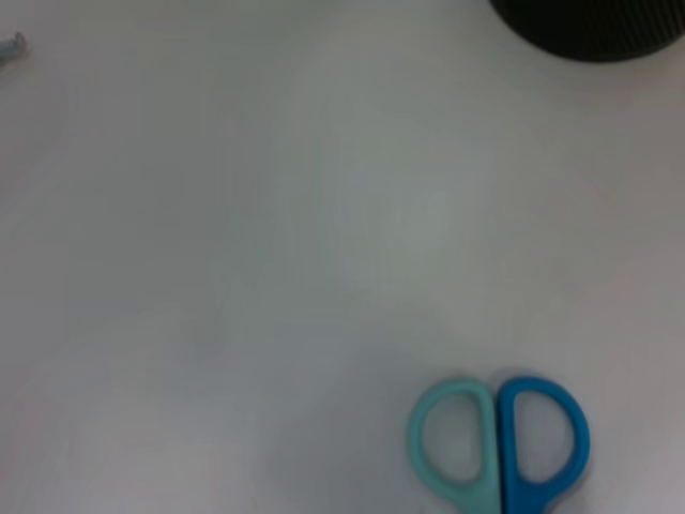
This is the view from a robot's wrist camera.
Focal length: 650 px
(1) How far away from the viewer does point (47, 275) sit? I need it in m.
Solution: 0.208
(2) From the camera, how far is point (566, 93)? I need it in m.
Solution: 0.210
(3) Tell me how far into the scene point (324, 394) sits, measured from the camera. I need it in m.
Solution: 0.198
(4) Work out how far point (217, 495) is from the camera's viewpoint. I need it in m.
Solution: 0.194
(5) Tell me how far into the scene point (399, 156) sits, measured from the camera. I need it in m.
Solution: 0.210
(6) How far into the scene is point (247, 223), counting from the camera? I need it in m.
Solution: 0.208
